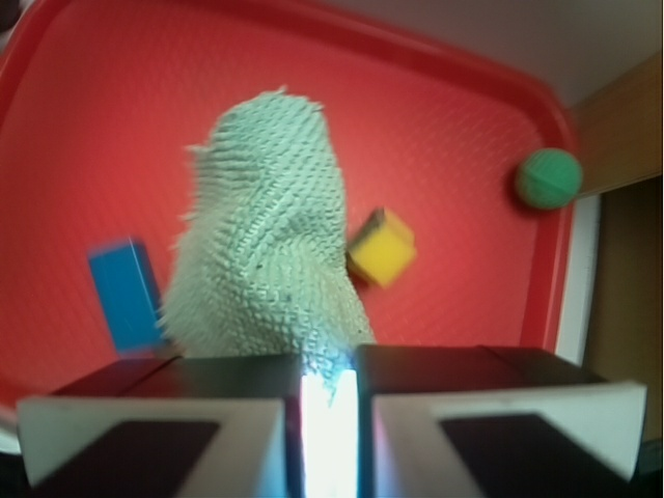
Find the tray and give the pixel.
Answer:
[126,126]

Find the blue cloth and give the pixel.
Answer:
[269, 250]

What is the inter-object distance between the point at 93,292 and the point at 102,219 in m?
0.049

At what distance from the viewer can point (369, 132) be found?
0.847ft

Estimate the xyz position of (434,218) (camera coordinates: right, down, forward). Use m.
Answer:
(0.090, -0.027, 0.258)

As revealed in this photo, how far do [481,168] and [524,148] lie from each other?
4.6 cm

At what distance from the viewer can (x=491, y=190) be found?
0.874 ft

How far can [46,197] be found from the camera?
8.78 inches

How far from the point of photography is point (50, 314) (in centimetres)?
21.7

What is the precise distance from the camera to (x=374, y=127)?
0.849ft

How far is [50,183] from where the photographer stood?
224 millimetres

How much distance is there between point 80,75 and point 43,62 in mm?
33

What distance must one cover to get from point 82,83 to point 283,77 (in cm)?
14.8

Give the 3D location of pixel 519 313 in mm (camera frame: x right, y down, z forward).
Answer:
(159, 47, 261)

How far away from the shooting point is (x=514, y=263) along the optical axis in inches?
10.40

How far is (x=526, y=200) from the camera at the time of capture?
0.856 ft

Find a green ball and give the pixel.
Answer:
(549, 178)
